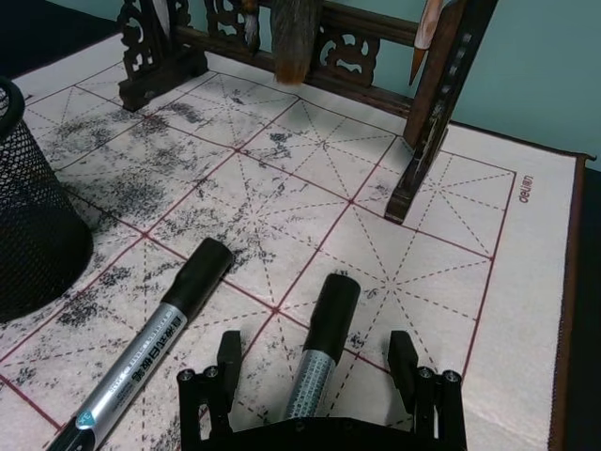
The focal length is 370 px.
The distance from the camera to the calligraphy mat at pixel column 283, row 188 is 275 millimetres.
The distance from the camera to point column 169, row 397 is 177 millimetres.
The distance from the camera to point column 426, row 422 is 122 millimetres.
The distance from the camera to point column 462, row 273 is 229 millimetres.
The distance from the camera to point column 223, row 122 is 328 millimetres.
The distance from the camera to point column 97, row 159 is 290 millimetres.
